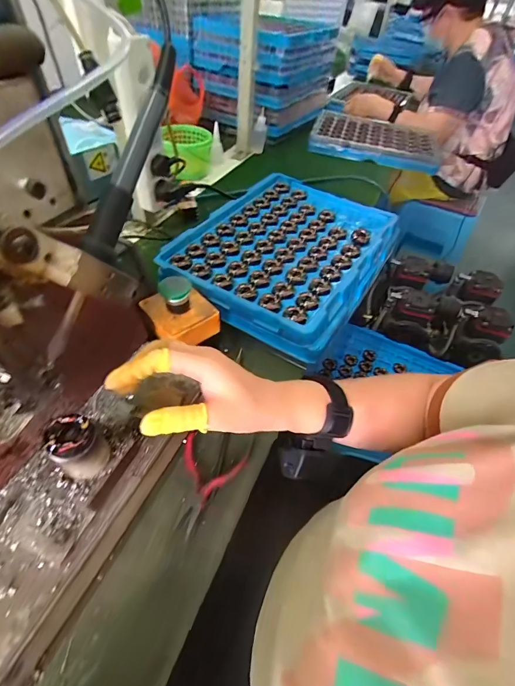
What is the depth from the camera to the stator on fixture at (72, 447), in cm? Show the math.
Edge pixels: (52, 421), (102, 471)
Actual span across the line of sight: about 5.4 cm
Apparent span = sqrt((102 - 52)^2 + (471 - 421)^2) = 71 px
Focal length: about 340 px
Depth = focal length * actual span / apparent span = 340 * 5.4 / 71 = 25.9 cm
